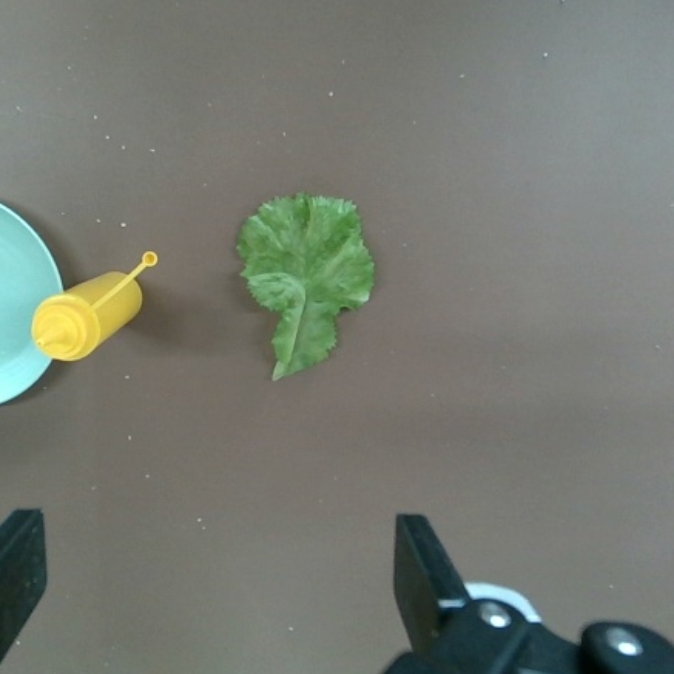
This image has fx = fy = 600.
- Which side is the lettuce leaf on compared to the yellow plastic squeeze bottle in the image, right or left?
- right
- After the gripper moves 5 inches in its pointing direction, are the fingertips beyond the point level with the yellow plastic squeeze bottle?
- nope
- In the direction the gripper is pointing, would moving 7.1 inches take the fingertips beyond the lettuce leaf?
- nope
